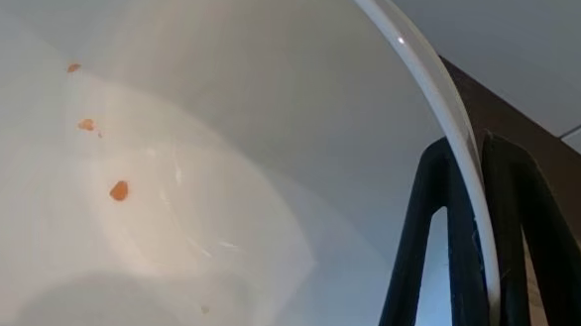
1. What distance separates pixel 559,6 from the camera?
42.7 cm or so.
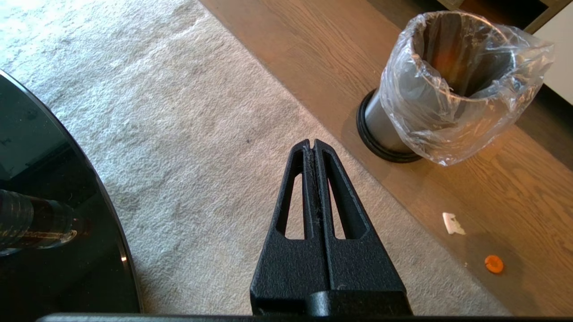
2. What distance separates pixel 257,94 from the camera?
84.4 cm or so.
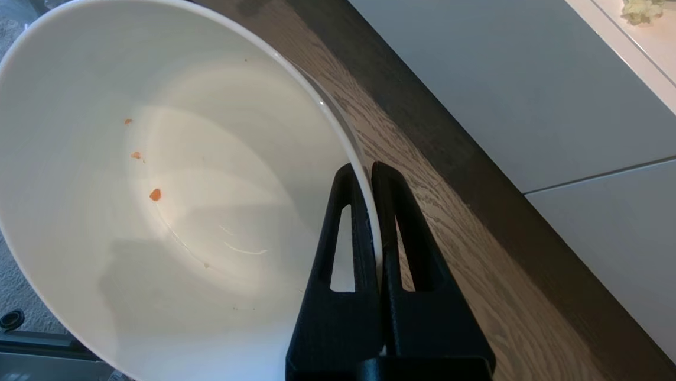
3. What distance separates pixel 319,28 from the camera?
76.4 cm or so.
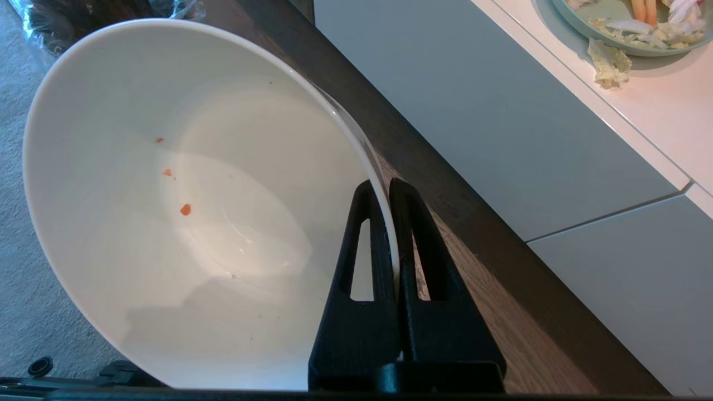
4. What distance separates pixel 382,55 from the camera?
59.8 cm or so.
